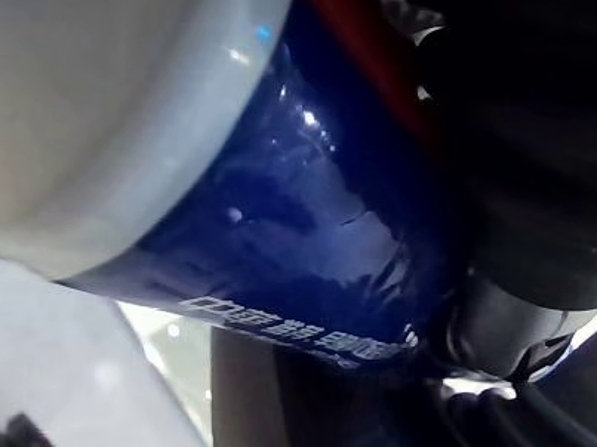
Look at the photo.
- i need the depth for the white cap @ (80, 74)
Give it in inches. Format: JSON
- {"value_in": 1.9}
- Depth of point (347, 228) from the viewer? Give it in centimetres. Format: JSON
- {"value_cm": 6.9}
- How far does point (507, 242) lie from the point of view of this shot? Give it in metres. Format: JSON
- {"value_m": 0.079}
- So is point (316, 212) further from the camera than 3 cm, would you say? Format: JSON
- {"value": true}
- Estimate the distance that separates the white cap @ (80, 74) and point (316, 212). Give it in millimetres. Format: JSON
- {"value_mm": 32}
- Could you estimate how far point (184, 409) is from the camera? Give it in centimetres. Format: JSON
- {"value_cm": 54.8}
